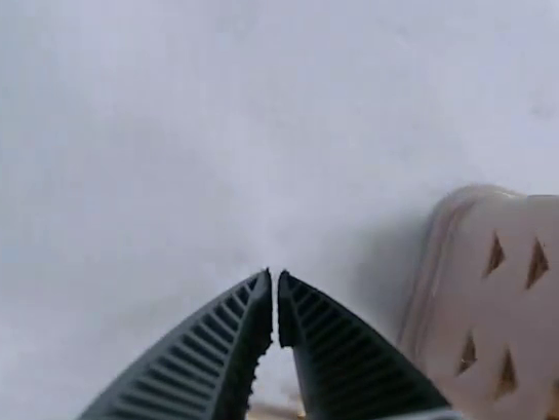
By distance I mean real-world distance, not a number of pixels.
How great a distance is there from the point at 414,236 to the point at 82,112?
116mm

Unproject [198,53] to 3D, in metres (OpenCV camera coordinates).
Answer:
(-0.026, -0.050, 0.149)

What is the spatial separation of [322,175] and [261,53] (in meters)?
0.045

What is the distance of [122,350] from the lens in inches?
5.73

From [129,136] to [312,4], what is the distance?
7.5cm

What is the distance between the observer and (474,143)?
164mm

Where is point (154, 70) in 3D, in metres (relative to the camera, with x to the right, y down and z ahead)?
(-0.039, -0.044, 0.147)

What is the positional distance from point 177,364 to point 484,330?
0.085 metres

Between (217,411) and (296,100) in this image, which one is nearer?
(217,411)

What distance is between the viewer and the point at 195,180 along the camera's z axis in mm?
149

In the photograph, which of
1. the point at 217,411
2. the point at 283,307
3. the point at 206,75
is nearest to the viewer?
the point at 217,411

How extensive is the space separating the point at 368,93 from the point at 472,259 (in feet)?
0.212

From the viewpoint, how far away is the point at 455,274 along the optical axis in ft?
0.493

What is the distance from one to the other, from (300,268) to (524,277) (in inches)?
2.64

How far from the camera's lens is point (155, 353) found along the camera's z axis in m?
0.096

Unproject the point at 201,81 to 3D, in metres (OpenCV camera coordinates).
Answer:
(-0.025, -0.041, 0.149)

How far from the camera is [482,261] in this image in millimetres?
138

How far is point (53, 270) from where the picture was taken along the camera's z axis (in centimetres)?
14.3

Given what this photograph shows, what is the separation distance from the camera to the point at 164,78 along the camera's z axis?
0.148 metres

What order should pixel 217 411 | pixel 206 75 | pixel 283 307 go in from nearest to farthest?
pixel 217 411 < pixel 283 307 < pixel 206 75

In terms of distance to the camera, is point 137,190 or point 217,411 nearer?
point 217,411

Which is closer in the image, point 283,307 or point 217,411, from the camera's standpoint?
point 217,411

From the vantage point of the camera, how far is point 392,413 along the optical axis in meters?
0.081
